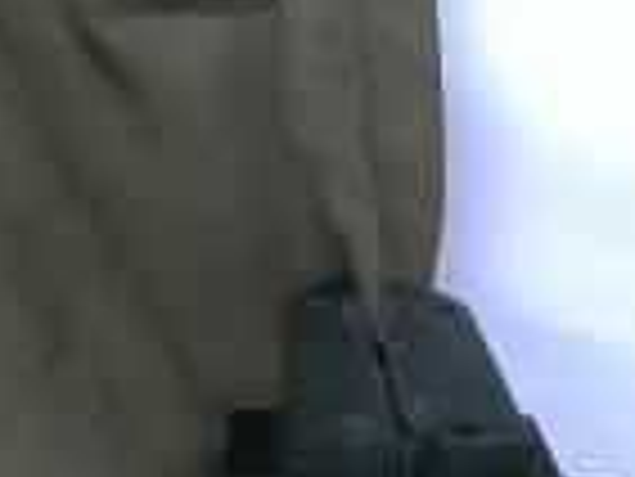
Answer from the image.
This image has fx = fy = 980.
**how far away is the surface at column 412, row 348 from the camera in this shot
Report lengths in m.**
Roughly 0.096m.

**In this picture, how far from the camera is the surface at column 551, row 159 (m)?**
Roughly 0.156m.

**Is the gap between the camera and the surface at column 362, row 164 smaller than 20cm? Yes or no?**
Yes.

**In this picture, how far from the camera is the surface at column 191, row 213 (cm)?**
Roughly 14.6cm.

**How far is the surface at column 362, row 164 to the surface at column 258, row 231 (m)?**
Roughly 0.024m.

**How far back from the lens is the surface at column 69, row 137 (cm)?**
Roughly 15.6cm.

